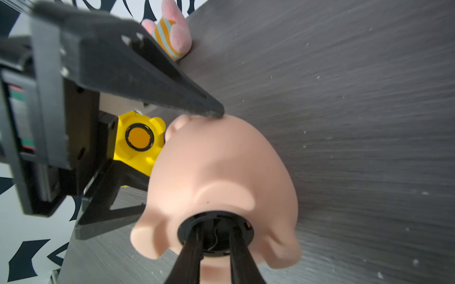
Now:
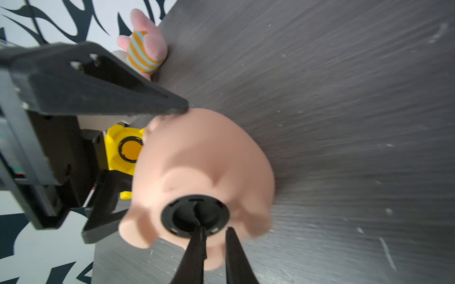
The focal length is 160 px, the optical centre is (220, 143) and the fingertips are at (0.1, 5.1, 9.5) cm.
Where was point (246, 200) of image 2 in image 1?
[276, 226]
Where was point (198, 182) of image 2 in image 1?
[236, 199]
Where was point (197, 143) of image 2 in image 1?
[236, 155]
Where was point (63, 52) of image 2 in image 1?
[113, 23]
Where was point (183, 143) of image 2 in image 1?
[220, 152]
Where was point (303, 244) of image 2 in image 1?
[312, 276]
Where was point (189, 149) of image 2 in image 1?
[228, 160]
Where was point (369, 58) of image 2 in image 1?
[414, 99]
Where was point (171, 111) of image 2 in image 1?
[209, 113]
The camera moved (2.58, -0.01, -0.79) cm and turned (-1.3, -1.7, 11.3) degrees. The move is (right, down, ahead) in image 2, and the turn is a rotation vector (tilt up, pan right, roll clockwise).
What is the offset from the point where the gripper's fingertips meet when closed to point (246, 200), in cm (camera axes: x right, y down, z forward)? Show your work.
Match in image 1: (276, 226)
Lens distortion: small
Corrected for the turn = (276, 226) rotated by (1.3, 1.7, -11.3) degrees = (296, 209)
Shift in x = 296 - 246 = 50 px
Pixels from centre = 296 - 220 = 76 px
Depth = (focal length * move right - pixels from centre * move ahead) / shift = (160 * 2.58 - 76 * (-0.79)) / 50 = (412.8 - (-60.04)) / 50 = 472.84 / 50 = 9.5 cm
Right of the camera: about 1.5 cm
Down from the camera: about 3.2 cm
Offset = (right, down, depth) - fingertips = (1.5, 3.2, 9.5) - (0.1, 5.1, 9.5) = (1.4, -1.9, 0.0) cm
Would closing now pinch that exact spot? maybe
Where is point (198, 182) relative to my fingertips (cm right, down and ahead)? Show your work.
Match in image 1: (236, 199)
Lens distortion: small
Corrected for the turn = (236, 199) rotated by (1.3, 1.7, -11.3) degrees = (251, 191)
Shift in x = 251 - 198 = 53 px
Pixels from centre = 251 - 220 = 31 px
Depth = (focal length * move right - pixels from centre * move ahead) / shift = (160 * 2.58 - 31 * (-0.79)) / 53 = (412.8 - (-24.49)) / 53 = 437.29 / 53 = 8.3 cm
Right of the camera = (x - centre x) * depth / focal length = (198 - 220) * 8.3 / 160 = -1.1 cm
Down from the camera = (y - centre y) * depth / focal length = (182 - 143) * 8.3 / 160 = 2.0 cm
Offset = (right, down, depth) - fingertips = (-1.1, 2.0, 8.3) - (0.1, 5.1, 9.5) = (-1.2, -3.1, -1.2) cm
Would closing now pinch that exact spot? no
